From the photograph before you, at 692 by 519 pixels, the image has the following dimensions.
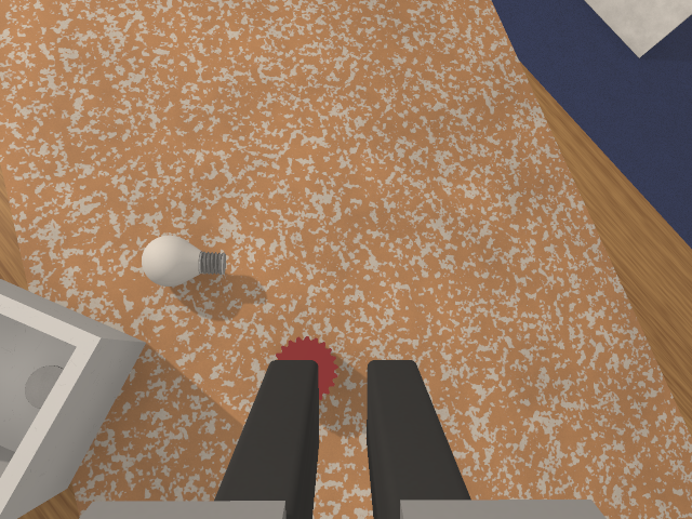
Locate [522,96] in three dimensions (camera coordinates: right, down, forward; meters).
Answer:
(0.137, -0.126, 0.339)

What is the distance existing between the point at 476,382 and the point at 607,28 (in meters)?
1.753

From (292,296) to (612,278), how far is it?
229 mm

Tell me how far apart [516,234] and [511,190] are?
0.033 meters

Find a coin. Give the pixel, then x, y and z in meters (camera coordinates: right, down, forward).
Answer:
(41,384), at (-0.172, 0.071, 0.248)

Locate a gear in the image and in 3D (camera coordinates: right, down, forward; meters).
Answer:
(315, 354), at (-0.018, 0.055, 0.253)

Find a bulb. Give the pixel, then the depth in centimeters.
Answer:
[178, 261], 25.0 centimeters

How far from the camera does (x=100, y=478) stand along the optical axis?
0.808ft

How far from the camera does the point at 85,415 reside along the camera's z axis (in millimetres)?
223

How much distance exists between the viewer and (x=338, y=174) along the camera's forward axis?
305 millimetres

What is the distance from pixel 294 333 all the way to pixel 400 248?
0.091 metres

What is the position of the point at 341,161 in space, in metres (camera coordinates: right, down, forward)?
(-0.003, -0.069, 0.307)

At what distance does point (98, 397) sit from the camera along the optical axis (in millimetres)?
229

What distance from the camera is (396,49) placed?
333 mm

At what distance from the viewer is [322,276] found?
288 millimetres

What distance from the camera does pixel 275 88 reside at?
31.3 centimetres

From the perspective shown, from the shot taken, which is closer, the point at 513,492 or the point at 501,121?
the point at 513,492

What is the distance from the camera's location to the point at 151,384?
26.0 cm

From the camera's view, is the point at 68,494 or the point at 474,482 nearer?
the point at 68,494

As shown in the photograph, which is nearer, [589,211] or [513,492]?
[513,492]
